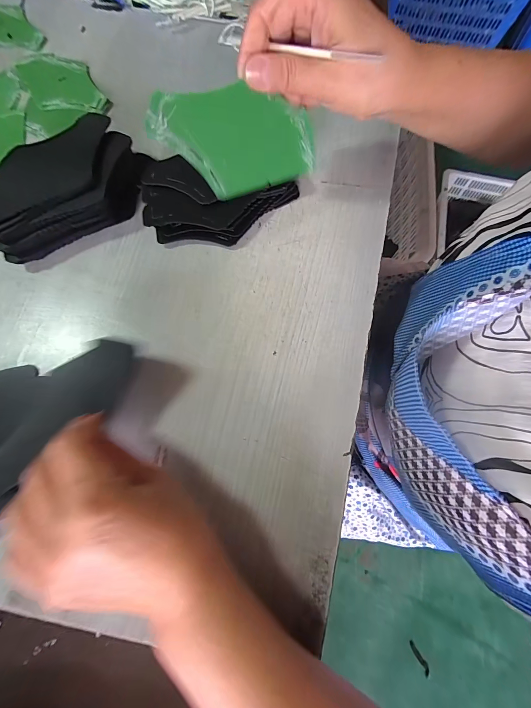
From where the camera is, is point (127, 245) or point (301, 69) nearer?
point (301, 69)

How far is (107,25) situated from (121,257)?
1.108 ft

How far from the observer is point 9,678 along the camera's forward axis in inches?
8.26

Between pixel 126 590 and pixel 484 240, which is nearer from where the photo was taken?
pixel 126 590

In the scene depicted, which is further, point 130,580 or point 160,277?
point 160,277

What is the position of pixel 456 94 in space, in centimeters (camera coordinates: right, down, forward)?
(14.6, -19.8, 21.4)

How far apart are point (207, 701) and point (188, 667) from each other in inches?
0.72

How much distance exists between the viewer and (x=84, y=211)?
0.262 m

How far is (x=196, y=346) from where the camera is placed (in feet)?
0.862

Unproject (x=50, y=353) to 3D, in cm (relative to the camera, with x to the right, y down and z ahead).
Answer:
(-18.4, -0.2, 25.5)

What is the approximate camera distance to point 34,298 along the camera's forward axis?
0.274m

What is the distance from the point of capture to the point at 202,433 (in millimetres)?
242

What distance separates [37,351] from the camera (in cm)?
25.8

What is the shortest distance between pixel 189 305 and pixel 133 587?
203 millimetres

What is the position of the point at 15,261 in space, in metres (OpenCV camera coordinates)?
(-0.228, -0.086, 0.269)

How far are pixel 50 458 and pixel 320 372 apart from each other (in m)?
0.198

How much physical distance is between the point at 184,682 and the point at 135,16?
0.653 meters

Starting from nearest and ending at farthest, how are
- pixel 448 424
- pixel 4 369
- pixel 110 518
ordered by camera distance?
pixel 110 518 → pixel 448 424 → pixel 4 369

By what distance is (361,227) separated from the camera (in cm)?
29.0

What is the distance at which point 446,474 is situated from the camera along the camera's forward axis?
19.0cm

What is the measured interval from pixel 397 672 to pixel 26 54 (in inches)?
58.06

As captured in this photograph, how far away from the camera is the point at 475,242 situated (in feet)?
0.692

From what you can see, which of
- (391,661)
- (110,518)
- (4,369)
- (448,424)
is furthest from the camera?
(391,661)
